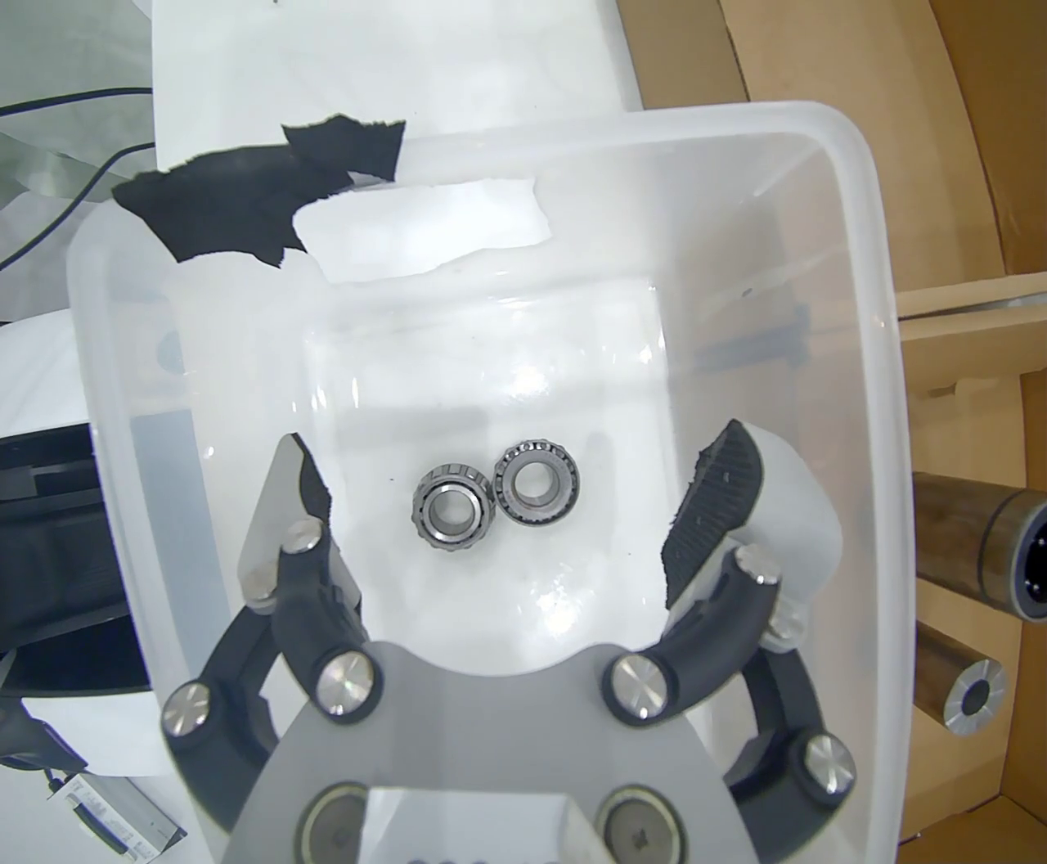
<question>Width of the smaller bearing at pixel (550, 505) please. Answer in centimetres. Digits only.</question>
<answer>4</answer>
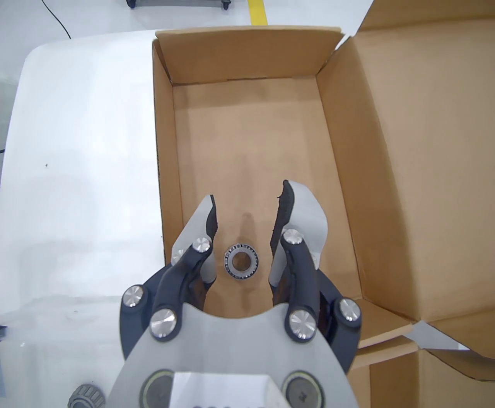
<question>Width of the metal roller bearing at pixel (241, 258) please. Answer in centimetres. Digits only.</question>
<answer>4</answer>
